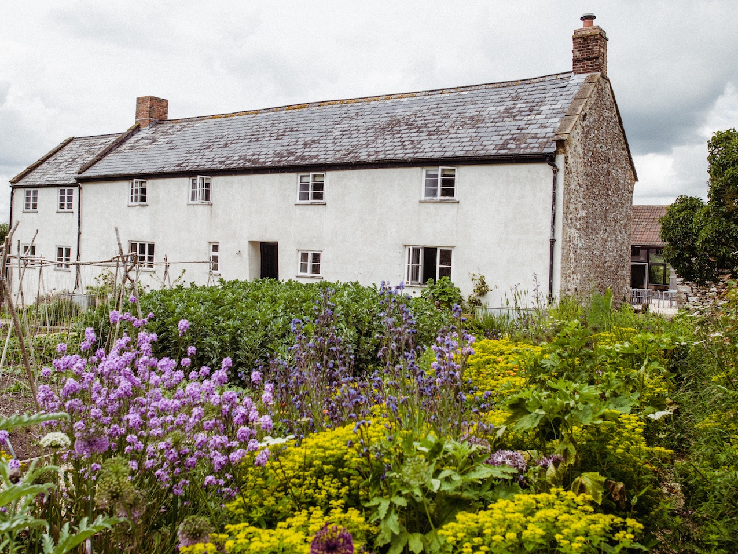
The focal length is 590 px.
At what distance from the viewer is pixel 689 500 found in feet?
13.8

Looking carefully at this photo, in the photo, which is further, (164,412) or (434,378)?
(434,378)

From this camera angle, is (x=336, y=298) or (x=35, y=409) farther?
(x=336, y=298)

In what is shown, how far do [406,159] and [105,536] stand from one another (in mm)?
14029

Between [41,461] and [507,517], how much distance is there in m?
2.56

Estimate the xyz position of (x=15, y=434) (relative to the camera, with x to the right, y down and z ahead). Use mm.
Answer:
(-3667, 1629, 5963)

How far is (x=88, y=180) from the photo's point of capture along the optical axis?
22.4m

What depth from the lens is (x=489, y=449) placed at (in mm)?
3673

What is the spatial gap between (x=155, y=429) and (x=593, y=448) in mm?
2836

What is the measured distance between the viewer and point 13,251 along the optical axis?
2628 centimetres

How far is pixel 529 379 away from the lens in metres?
5.44

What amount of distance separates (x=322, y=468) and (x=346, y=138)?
1588cm

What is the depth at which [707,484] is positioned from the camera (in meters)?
3.88

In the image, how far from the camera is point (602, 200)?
17937 millimetres

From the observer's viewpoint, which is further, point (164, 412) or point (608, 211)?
point (608, 211)

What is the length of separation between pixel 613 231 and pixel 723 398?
50.4 feet

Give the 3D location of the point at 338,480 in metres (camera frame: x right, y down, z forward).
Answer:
(-0.18, 1.16, 3.39)

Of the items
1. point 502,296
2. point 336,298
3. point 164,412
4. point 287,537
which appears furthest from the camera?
point 502,296

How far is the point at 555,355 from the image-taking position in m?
5.76

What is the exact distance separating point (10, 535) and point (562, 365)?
15.3 ft

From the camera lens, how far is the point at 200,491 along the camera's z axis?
127 inches

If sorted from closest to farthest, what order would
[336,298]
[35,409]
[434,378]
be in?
[434,378]
[35,409]
[336,298]

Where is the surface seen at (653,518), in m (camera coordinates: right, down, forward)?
(1.80, 1.53, 3.87)
